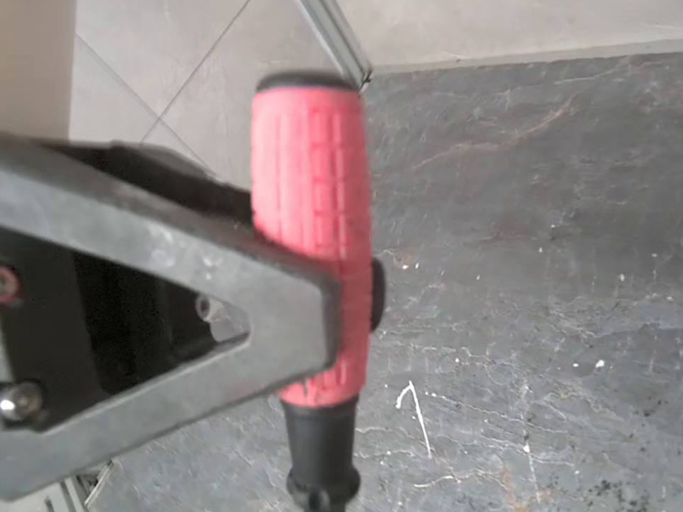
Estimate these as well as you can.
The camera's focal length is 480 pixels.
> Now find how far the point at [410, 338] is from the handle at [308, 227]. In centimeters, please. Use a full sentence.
The distance of the handle at [308, 227] from the point at [410, 338] is about 37.8 centimeters.
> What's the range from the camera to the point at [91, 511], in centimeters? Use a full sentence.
The point at [91, 511] appears at a camera distance of 58.0 centimeters.
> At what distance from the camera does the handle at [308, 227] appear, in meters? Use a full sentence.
In this image, the depth of the handle at [308, 227] is roughly 0.080 meters.
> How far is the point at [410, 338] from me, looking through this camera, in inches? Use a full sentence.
From the lens, the point at [410, 338] is about 17.4 inches away.
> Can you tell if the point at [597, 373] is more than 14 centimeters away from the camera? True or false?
True.
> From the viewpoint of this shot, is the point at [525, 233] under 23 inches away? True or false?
True.
